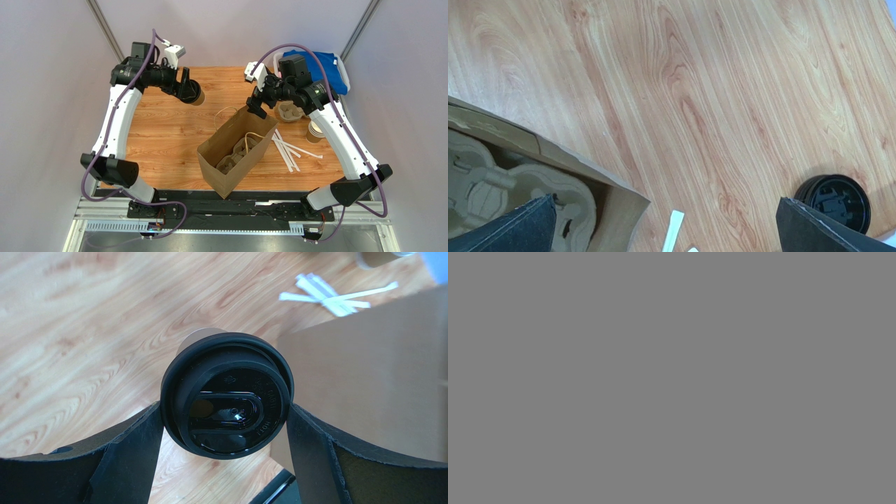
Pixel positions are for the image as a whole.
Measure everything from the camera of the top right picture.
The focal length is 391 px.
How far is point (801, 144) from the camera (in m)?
0.52
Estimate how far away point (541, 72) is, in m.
0.45
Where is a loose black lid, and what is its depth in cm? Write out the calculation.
Location: (832, 203)
Endpoints: (807, 179), (870, 214)
Apparent size = sqrt((870 - 807)**2 + (214 - 179)**2) = 72 px
True size ~ 9.0 cm
Depth = focal length * true size / apparent size = 391 * 9.0 / 72 = 48.9 cm
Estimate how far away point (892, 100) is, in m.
0.56
